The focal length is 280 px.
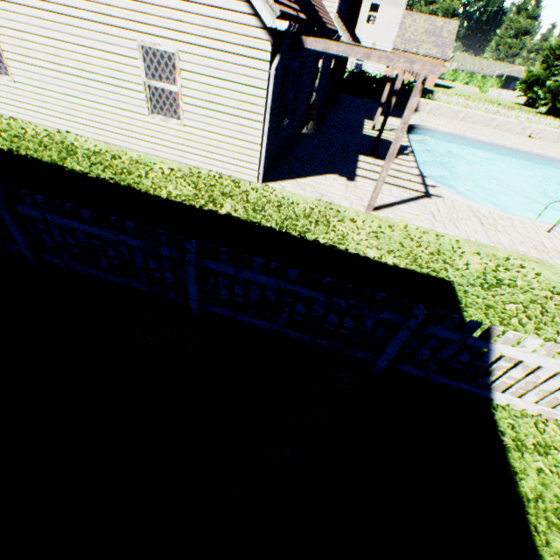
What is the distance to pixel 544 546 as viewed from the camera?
275cm

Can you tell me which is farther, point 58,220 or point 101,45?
point 101,45

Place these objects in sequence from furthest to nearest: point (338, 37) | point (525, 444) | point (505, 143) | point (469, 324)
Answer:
point (505, 143), point (338, 37), point (525, 444), point (469, 324)

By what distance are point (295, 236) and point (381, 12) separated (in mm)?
31168

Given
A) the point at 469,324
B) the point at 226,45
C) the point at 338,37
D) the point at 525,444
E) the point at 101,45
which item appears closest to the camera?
the point at 469,324

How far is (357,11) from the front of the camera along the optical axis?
1550 centimetres

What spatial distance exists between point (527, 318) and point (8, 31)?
13.4 m

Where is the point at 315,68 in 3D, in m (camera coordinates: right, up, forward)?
(1.39, 8.27, 10.95)

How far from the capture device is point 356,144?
1222 centimetres

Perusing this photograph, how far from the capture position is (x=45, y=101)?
7.80 meters

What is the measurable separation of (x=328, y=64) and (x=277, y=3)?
36.6 feet

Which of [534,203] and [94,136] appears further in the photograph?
[534,203]

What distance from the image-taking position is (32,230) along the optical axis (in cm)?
391

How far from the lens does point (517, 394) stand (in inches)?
138

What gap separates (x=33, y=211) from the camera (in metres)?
3.60

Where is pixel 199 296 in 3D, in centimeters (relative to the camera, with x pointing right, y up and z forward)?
(-111, -22, 383)

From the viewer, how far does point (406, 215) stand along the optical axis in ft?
25.4

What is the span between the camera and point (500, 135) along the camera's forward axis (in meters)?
20.1

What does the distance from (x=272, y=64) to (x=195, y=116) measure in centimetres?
223

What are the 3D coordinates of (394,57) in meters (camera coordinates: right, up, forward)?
(2.25, 4.38, 5.51)

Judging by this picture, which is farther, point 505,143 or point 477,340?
point 505,143

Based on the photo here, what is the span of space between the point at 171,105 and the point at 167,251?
19.3ft

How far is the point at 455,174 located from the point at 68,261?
73.1 feet
